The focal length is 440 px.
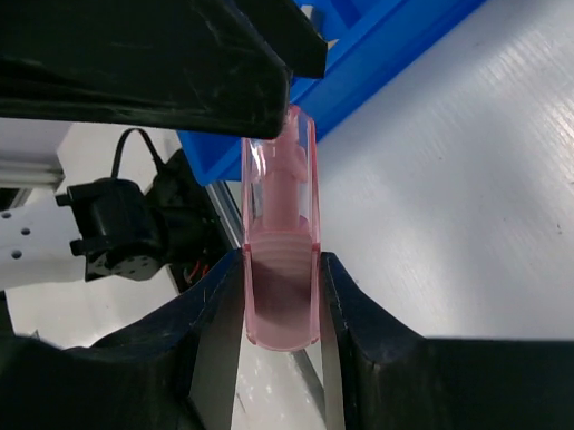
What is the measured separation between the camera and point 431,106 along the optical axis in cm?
33.4

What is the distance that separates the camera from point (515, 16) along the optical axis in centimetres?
29.5

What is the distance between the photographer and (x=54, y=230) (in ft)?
1.173

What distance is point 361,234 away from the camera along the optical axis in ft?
1.227

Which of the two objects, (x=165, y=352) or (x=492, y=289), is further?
(x=492, y=289)

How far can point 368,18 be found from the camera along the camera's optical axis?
27.4cm

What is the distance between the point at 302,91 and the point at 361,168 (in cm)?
9.6

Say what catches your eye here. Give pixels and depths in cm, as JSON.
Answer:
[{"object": "small pink stick", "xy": [281, 253], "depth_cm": 13.5}]

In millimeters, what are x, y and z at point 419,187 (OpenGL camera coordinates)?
(104, 22, -341)

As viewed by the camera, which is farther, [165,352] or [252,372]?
[252,372]

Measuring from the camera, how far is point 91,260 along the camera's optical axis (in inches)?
14.45

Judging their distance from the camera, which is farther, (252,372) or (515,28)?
(252,372)

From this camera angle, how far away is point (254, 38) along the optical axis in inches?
2.94

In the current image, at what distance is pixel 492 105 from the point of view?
30.6 cm

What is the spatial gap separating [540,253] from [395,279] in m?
0.109

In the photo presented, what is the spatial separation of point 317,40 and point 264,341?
100mm

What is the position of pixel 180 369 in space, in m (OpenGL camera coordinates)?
(-0.016, -0.023, -0.066)

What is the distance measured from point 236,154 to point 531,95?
0.713ft
